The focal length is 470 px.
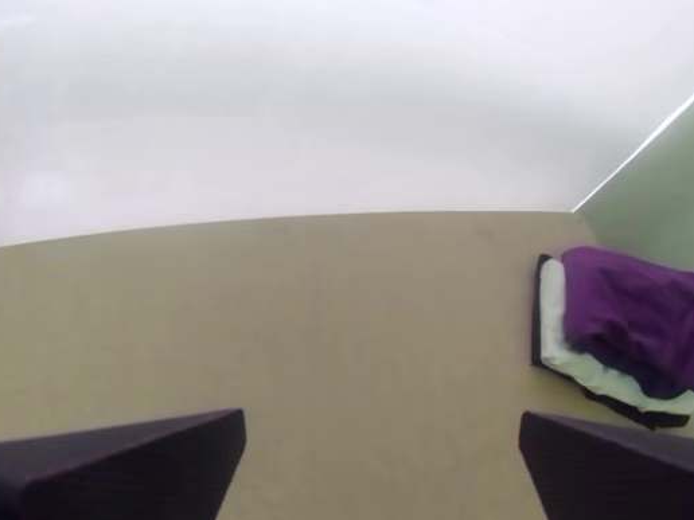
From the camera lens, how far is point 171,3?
1.168 feet

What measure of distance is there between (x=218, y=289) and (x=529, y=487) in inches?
15.03

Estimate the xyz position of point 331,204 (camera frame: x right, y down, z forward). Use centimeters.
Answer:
(-2.4, -8.4, 70.7)

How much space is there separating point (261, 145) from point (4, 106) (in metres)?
0.312

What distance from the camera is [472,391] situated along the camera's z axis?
0.473m

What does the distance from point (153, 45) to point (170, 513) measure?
1.417 feet

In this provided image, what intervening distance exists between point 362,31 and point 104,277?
0.363 m

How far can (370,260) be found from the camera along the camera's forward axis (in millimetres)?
526

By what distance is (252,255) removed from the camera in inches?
18.31

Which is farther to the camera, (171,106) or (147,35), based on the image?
(171,106)

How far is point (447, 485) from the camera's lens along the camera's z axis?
39.5cm

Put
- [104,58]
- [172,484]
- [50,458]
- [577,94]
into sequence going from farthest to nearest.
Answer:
[577,94]
[104,58]
[172,484]
[50,458]

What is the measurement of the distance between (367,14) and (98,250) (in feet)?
1.184

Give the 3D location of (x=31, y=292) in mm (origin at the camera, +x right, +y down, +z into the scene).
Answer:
(-283, 21, 345)

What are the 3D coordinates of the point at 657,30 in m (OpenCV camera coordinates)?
(0.510, -0.410, 0.588)

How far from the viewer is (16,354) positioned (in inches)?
12.22

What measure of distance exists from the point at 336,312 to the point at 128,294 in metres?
0.205

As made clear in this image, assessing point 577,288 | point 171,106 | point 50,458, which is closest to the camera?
point 50,458

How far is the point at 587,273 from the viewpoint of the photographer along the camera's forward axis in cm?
54.1

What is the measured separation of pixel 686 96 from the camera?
0.788m

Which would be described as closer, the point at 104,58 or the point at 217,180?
the point at 104,58

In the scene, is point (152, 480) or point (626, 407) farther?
point (626, 407)

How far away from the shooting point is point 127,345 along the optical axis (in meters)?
0.359
